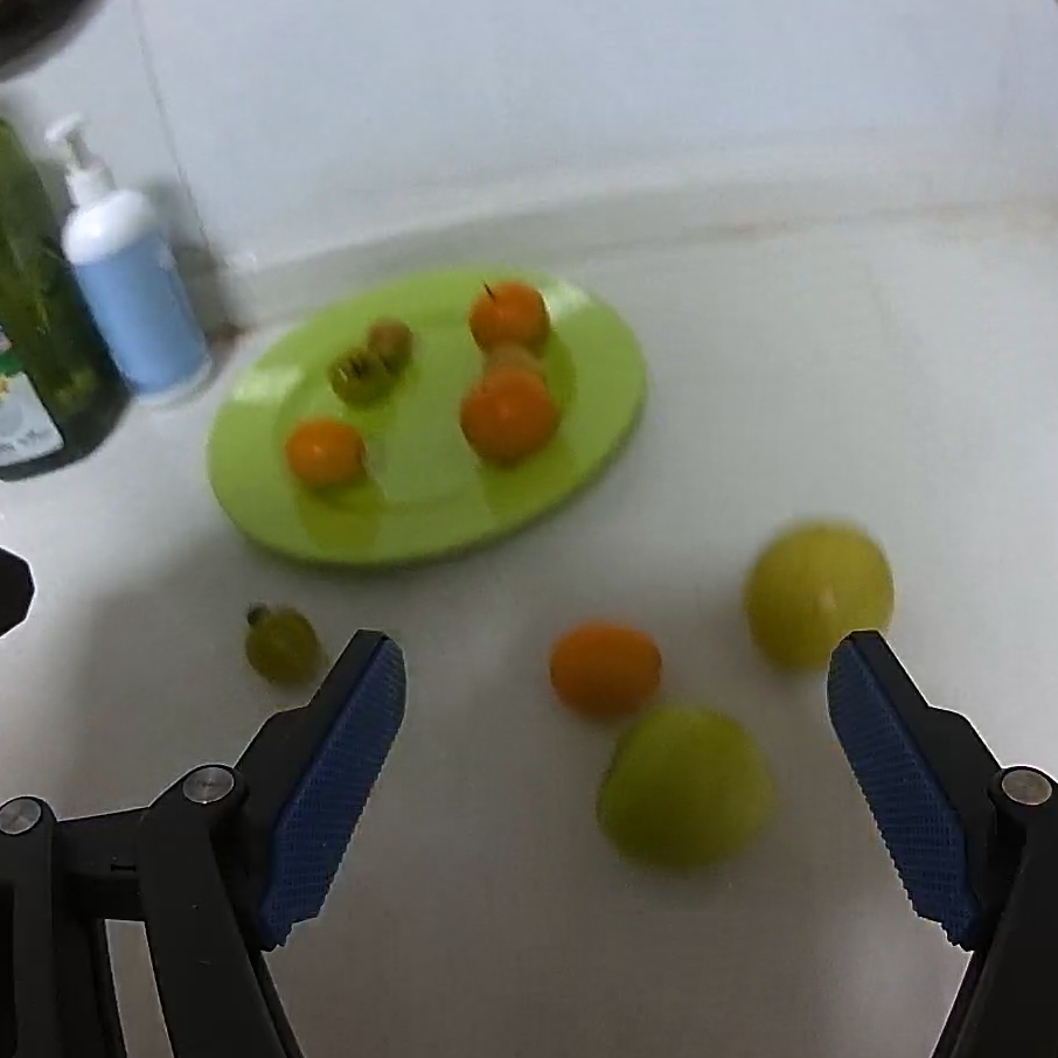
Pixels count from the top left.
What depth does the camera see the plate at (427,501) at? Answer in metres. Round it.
Roughly 0.30 metres.
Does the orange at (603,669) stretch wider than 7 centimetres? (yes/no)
no
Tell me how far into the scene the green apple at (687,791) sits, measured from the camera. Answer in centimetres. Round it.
Roughly 17 centimetres from the viewpoint.
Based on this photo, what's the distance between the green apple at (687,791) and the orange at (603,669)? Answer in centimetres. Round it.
6 centimetres or so.
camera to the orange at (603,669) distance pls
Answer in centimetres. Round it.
Roughly 22 centimetres from the viewpoint.
